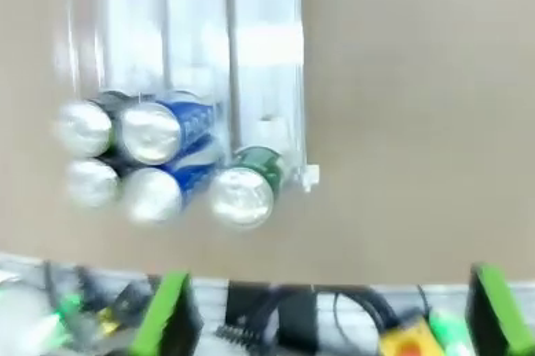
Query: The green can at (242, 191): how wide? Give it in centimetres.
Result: 4.9
